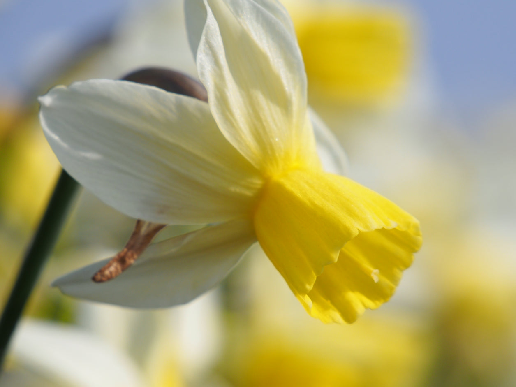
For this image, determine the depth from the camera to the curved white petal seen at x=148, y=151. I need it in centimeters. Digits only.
10.2
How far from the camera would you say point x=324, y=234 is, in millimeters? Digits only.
108
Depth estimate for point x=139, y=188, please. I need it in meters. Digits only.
0.103
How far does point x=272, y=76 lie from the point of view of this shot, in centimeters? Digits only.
10.6
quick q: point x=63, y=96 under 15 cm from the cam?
Yes.
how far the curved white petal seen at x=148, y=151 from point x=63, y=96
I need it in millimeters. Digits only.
12
